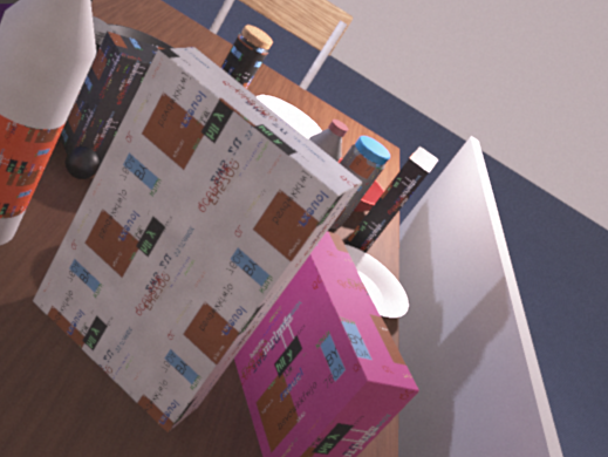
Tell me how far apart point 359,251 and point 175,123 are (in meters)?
0.615

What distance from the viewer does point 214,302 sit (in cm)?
63.3

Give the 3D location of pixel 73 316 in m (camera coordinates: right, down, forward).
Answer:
(-0.227, 0.087, 0.707)

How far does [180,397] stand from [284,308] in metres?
0.155

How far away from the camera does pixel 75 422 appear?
2.104 ft

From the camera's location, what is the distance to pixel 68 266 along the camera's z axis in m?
0.694

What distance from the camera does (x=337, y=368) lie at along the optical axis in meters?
0.679

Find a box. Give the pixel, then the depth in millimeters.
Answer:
[189, 233], 627 millimeters

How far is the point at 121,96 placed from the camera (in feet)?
3.022

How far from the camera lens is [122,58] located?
2.900 ft

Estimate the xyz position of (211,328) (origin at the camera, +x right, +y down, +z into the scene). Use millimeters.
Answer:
(-81, 88, 641)

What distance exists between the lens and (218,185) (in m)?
0.603

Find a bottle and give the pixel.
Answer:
(20, 106)

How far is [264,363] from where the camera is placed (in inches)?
30.70
